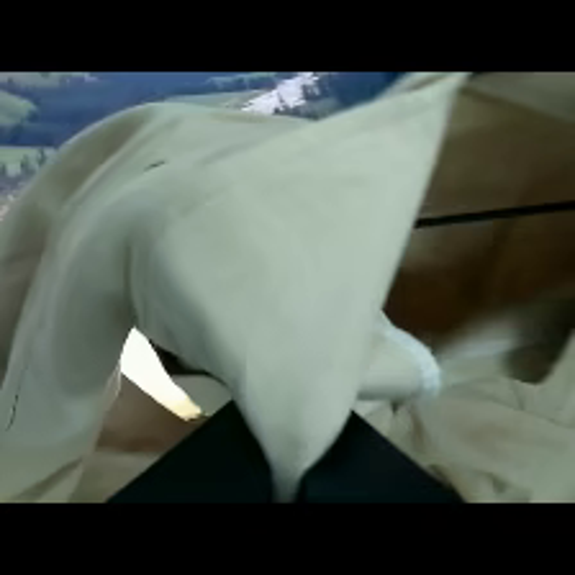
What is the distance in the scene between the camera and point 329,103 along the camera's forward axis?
616mm

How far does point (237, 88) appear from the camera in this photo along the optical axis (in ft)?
1.977
